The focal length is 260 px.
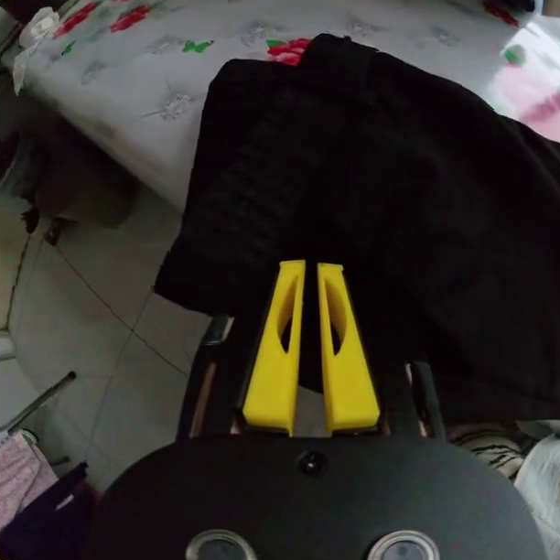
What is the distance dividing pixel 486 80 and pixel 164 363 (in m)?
1.606

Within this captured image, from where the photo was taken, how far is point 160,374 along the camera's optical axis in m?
1.294

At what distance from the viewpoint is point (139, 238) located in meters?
1.333

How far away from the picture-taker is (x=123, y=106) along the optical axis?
27.1 cm

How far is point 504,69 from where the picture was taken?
0.701 ft

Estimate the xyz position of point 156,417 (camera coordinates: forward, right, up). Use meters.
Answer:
(1.282, -0.724, -0.784)

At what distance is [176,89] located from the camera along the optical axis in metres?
0.258

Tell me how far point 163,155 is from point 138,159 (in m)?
0.051

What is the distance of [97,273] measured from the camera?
133.8 centimetres

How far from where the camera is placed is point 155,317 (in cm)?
131.3

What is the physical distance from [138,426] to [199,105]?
5.505 ft

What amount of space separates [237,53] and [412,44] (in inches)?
9.77

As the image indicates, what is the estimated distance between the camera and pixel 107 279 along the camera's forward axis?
1334mm

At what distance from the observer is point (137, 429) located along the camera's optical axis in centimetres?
128.7

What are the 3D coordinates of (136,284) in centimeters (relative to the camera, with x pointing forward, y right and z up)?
(132.5, -80.0, -3.1)

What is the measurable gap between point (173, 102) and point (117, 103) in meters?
0.106

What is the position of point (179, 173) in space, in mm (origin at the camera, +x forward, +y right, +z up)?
(265, -116, 117)

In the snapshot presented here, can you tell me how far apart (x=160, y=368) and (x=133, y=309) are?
1.149ft
